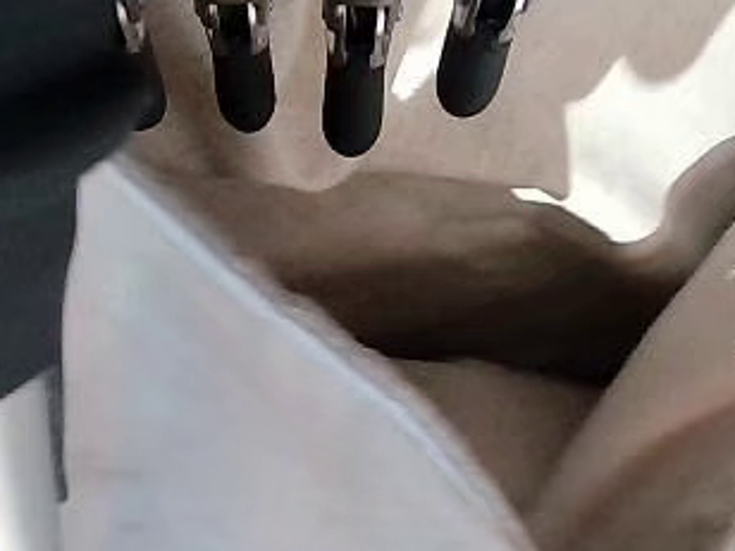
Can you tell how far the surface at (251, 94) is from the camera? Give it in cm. It's roughly 20 centimetres from the lens.
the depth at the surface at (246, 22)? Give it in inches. Roughly 7 inches.
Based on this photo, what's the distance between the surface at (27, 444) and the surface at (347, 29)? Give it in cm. ~12 centimetres
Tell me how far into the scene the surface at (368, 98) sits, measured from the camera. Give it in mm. I'd estimate 196 millimetres.
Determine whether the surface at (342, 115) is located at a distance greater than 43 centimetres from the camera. Nope
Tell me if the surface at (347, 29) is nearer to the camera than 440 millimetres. Yep
